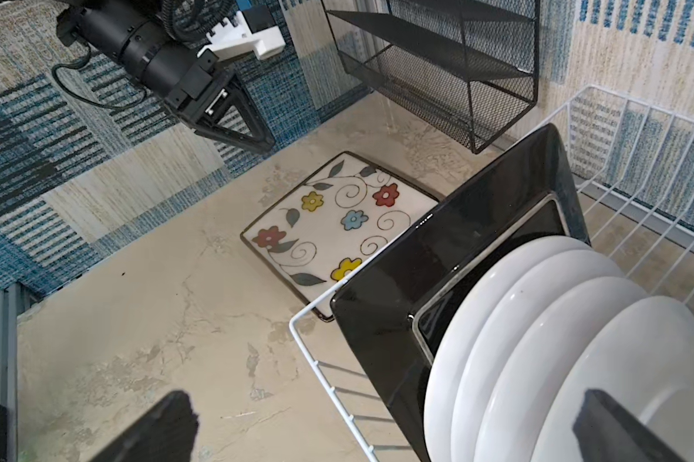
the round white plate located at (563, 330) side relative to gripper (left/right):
right
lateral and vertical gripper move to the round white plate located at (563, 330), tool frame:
right: 10.7 cm / down: 8.7 cm
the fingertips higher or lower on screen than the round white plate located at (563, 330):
lower
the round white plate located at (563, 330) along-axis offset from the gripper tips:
11.3 cm
